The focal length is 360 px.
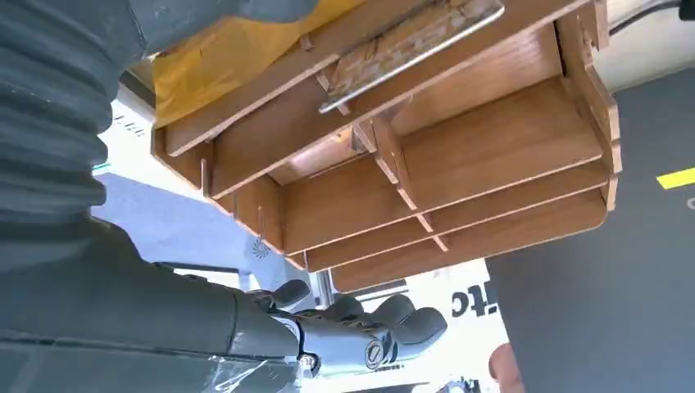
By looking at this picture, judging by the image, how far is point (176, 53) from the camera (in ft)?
0.67

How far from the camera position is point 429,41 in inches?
3.73

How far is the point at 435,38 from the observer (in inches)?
3.67

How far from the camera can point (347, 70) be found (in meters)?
0.12

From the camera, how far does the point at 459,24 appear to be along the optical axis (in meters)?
0.09

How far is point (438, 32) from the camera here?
0.10m

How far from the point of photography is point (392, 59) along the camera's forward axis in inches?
3.97
